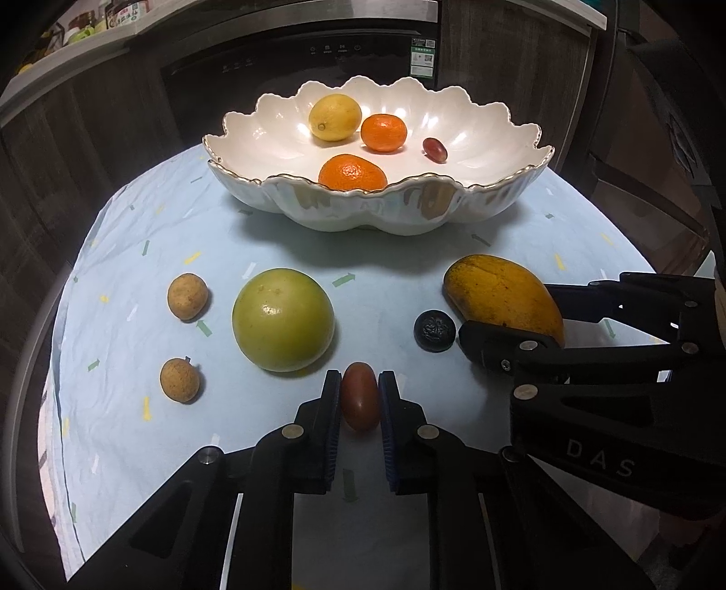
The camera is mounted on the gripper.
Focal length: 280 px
Input: If I tell someone to run a cable straight from the camera to one object, which needs less cable, the large green fruit seen at x=283, y=320 or the lemon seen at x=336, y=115?
a) the lemon
b) the large green fruit
Output: b
Input: Does a band rising from the image's bottom edge touch the lemon before it touches the large green fruit seen at x=283, y=320?
a) no
b) yes
Output: a
Input: Does the lemon fall short of being as far from the camera as the large green fruit seen at x=283, y=320?
a) no
b) yes
Output: a
